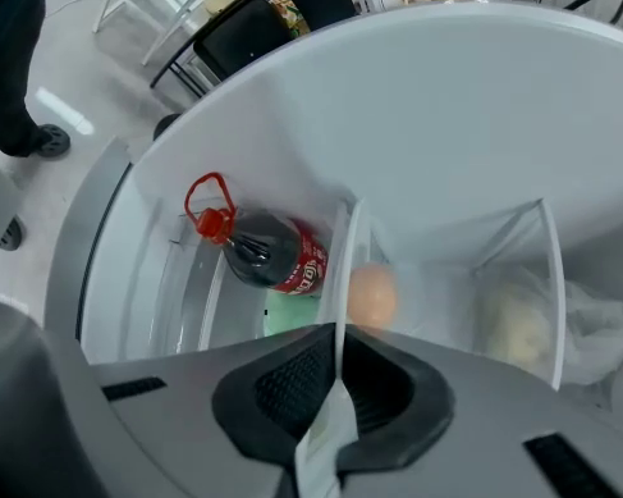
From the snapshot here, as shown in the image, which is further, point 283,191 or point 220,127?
point 283,191

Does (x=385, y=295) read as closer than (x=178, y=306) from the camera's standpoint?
Yes

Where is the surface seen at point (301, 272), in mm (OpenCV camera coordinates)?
(-14, 31, 259)

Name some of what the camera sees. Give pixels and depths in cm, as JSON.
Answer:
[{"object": "cola bottle", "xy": [271, 254], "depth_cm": 23.1}]

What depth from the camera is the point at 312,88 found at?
8.9 cm

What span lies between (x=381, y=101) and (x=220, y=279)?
27.3 centimetres

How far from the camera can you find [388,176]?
0.467 feet

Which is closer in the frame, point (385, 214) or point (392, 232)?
point (385, 214)

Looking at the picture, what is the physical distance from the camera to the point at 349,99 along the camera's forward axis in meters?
0.089

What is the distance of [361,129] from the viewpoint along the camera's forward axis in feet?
0.352

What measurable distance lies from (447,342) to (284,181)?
0.418 meters

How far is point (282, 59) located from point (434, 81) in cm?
8.2

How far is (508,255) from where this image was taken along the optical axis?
216 mm

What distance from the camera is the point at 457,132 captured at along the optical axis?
0.084 meters

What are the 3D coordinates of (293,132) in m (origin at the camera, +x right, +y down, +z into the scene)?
(-0.015, -0.081, 0.123)

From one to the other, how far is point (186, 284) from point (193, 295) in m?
0.029

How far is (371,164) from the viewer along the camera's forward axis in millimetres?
135

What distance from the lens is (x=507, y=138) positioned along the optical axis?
7.1 cm
